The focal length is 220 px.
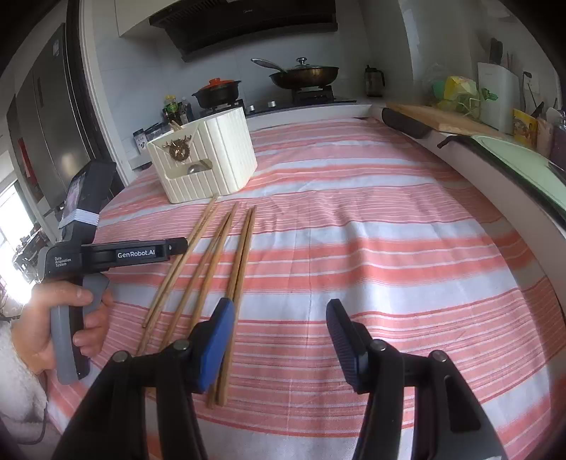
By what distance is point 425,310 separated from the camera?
0.431 feet

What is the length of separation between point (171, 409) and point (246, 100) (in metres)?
1.384

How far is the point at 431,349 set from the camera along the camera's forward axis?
108mm

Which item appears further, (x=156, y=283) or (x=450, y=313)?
(x=156, y=283)

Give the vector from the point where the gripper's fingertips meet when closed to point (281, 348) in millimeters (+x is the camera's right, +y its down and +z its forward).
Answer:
(1, 35, 10)

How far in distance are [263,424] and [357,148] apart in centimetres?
45.1

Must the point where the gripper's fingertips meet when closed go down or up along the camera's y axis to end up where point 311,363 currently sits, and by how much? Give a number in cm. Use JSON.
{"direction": "down", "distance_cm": 4.1}

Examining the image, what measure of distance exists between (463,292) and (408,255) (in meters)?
0.064

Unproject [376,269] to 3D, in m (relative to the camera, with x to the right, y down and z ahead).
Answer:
(0.080, 0.021, 0.166)

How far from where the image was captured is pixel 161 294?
0.194 metres

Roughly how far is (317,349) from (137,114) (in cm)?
122.1

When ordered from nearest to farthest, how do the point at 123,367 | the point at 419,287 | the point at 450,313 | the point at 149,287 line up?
the point at 123,367 → the point at 450,313 → the point at 419,287 → the point at 149,287

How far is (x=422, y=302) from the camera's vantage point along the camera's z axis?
0.450 feet

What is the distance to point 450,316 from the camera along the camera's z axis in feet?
0.393

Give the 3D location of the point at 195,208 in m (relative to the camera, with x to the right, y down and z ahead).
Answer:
(-0.130, -0.055, 0.318)

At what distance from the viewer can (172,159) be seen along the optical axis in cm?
29.9

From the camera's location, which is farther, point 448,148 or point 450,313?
point 448,148

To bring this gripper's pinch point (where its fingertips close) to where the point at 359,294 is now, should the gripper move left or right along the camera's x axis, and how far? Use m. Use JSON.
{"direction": "right", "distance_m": 0.059}

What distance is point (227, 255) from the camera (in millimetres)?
224

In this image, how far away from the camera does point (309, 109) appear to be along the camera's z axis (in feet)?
2.071

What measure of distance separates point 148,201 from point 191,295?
12.82 inches

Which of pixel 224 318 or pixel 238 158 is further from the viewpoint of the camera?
pixel 238 158

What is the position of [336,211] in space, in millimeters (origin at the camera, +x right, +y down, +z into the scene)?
(67, -38, 246)

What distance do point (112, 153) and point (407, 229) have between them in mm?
1046

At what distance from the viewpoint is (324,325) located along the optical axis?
0.146 m

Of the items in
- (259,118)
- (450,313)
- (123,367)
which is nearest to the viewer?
(123,367)

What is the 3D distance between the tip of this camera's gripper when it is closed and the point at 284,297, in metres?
0.044
